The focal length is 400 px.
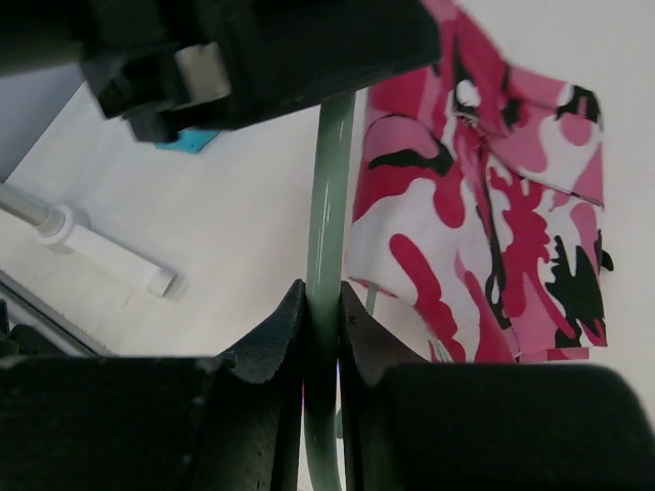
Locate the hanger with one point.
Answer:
(330,194)

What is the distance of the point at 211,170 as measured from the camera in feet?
1.595

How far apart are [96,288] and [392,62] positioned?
1.528 feet

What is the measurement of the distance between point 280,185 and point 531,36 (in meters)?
0.339

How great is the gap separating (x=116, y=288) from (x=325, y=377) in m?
0.418

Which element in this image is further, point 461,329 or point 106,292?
point 106,292

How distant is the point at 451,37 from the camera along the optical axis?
301 millimetres

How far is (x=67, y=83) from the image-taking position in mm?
589

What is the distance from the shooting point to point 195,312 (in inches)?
16.85

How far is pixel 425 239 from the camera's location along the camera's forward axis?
0.207 m

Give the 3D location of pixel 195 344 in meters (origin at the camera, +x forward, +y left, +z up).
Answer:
(0.416, 0.139, -0.103)

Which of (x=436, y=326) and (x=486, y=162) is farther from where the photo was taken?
(x=486, y=162)

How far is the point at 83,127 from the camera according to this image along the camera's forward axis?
22.02 inches

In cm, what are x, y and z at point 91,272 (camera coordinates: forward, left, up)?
(47.2, 28.2, -3.3)

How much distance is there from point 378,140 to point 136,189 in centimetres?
38.4

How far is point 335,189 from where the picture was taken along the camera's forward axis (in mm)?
120

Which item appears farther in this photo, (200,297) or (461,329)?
(200,297)

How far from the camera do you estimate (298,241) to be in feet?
1.412
